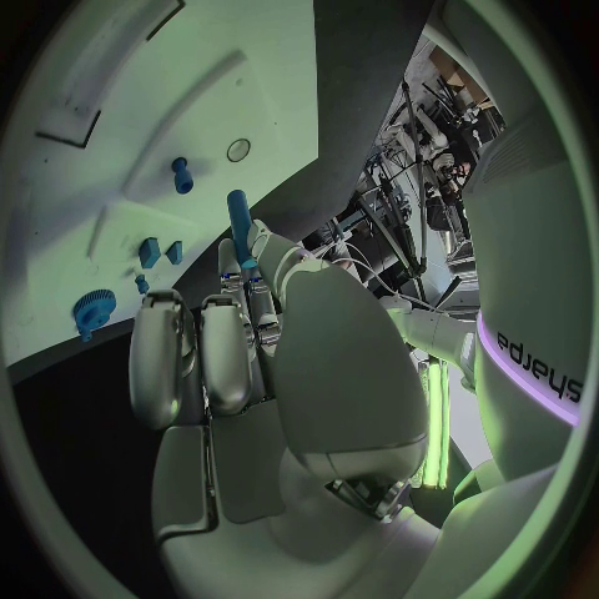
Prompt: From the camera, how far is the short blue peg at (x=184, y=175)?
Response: 9.0 cm

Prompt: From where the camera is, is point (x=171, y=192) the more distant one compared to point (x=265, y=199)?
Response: No

